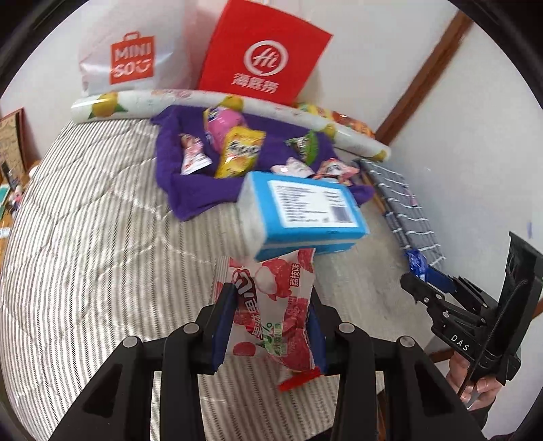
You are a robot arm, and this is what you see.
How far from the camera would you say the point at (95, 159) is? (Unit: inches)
8.7

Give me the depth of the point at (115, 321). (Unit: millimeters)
143

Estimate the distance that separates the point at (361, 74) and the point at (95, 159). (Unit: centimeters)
72.6

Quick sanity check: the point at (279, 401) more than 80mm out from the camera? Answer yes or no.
yes

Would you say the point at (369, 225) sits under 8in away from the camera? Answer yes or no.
no

